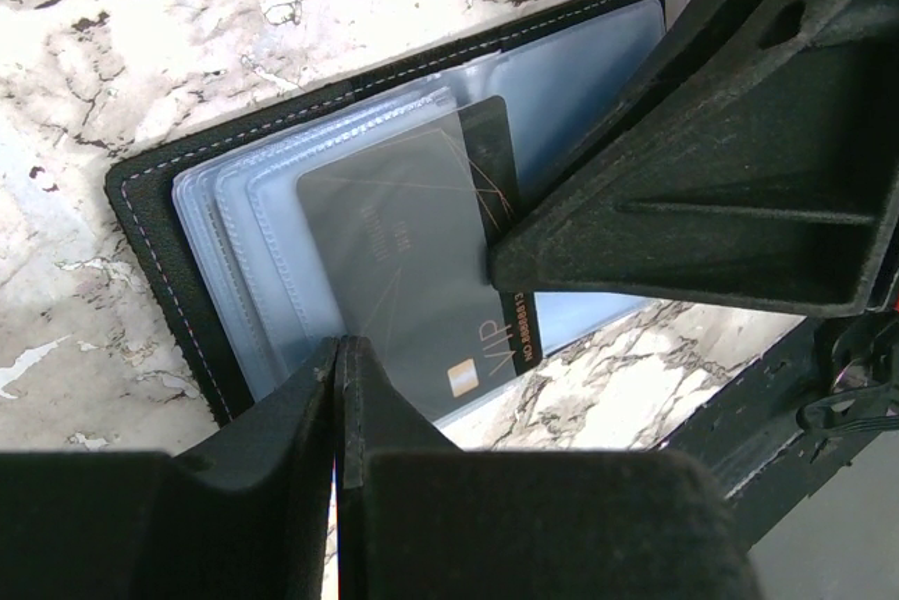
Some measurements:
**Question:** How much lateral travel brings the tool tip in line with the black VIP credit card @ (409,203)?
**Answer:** That's 1.8 centimeters to the right.

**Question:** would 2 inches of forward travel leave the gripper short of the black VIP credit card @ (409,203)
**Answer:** no

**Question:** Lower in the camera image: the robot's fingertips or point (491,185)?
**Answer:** The robot's fingertips are lower in the camera image.

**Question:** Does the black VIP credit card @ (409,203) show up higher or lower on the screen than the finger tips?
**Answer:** The black VIP credit card @ (409,203) is higher in the frame.

